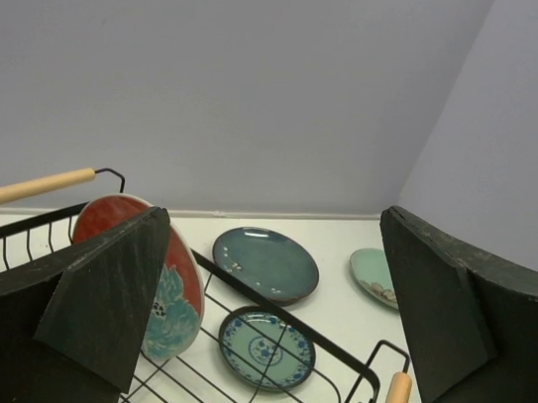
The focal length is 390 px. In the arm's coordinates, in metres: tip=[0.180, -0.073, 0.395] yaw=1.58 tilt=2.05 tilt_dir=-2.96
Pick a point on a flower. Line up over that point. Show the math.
Flower: pixel (173, 321)
Going straight down, the gripper lands: below the picture
Gap right in the picture ≈ -0.043 m
Gap up in the picture ≈ 0.206 m
Picture right, in the arm's axes = (cos(yaw), sin(yaw)) = (cos(1.58), sin(1.58)) = (-0.009, 1.000)
Picture up, in the arm's axes = (-sin(yaw), cos(yaw)) = (-1.000, -0.009)
Move = gap right * picture right + gap up * picture up = -0.043 * (-0.009, 1.000) + 0.206 * (-1.000, -0.009) = (-0.206, -0.045) m
New position = tip + move = (0.180, -0.073) + (-0.206, -0.045) = (-0.026, -0.118) m
Length of the move = sqrt((-0.206)^2 + (-0.045)^2) = 0.211 m
Already lined up (within 0.02 m)? 0.211 >= 0.02, so no
